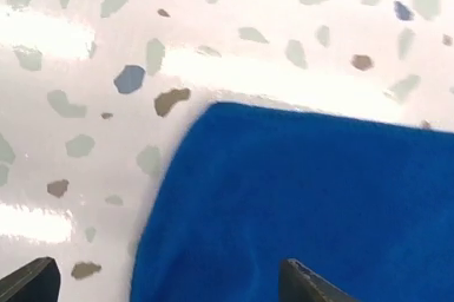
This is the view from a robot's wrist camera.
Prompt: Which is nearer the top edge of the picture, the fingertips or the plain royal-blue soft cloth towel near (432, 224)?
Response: the plain royal-blue soft cloth towel near (432, 224)

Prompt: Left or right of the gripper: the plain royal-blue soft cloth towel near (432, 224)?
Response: right

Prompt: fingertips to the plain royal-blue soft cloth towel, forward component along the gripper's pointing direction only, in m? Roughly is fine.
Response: 0.07m

